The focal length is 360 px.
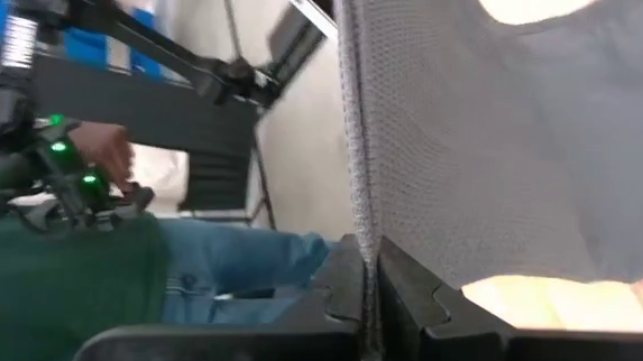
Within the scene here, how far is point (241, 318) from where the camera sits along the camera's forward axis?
0.824 meters

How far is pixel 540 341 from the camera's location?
0.034 meters

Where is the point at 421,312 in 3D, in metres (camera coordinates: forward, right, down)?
(0.062, 0.017, 0.023)

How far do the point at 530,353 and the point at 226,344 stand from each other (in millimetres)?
30

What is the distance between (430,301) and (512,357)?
0.030 m

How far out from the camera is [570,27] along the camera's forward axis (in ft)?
1.026

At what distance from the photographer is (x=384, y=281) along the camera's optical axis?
0.263 feet

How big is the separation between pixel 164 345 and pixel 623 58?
406 mm

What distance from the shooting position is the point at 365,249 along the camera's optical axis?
90 mm

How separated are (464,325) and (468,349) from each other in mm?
14

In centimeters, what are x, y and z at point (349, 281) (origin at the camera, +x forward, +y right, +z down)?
(7.3, 0.6, 2.0)

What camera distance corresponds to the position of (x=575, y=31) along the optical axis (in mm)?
312

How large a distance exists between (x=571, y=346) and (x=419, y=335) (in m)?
0.029

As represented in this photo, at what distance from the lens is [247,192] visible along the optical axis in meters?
2.389

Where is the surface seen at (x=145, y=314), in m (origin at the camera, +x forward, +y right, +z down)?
(0.690, -0.333, 0.253)

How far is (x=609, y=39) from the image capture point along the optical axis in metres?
0.308

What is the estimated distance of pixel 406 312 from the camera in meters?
0.066
